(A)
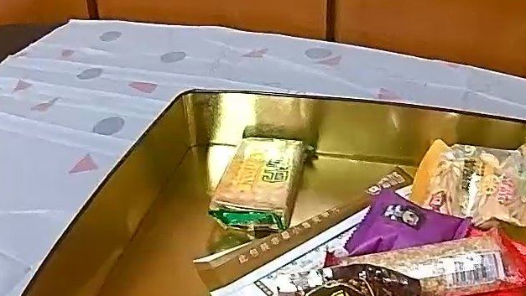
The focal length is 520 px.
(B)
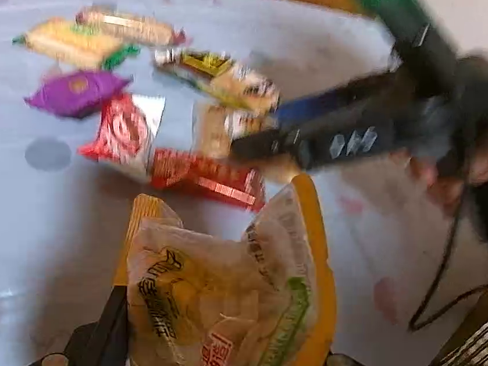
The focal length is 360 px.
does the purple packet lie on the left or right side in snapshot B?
Left.

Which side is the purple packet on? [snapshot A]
Right.

